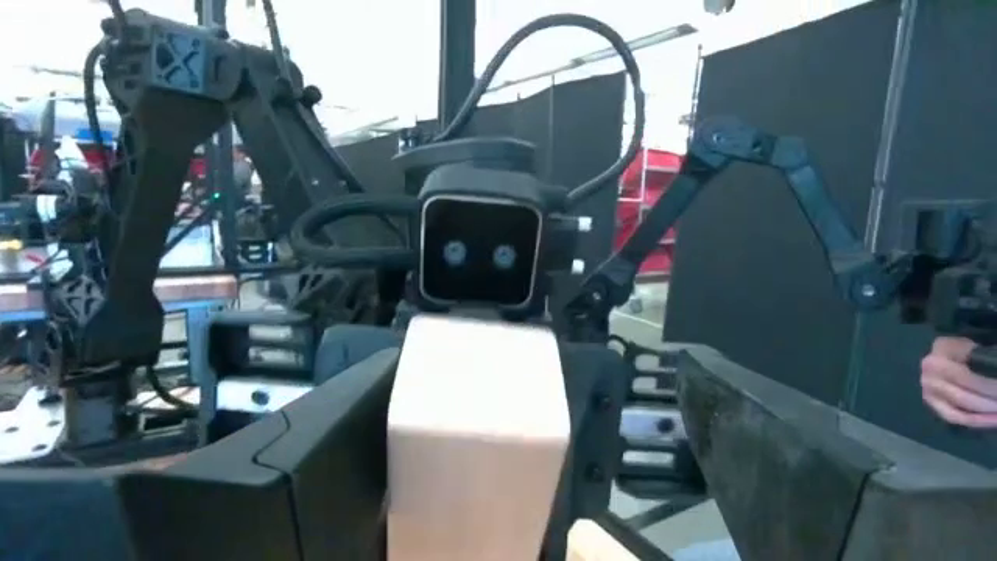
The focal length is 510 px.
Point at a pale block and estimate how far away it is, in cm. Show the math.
Location: (479, 421)
Edges: (388, 437), (569, 437)
Size in pixels = 569 − 388 = 181 px
Real size ≈ 2.9 cm
Distance = focal length × real size / size in pixels = 510 × 2.9 / 181 = 8.2 cm
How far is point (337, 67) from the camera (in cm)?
349.7
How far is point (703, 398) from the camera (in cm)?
9.7
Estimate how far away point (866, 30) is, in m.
1.25
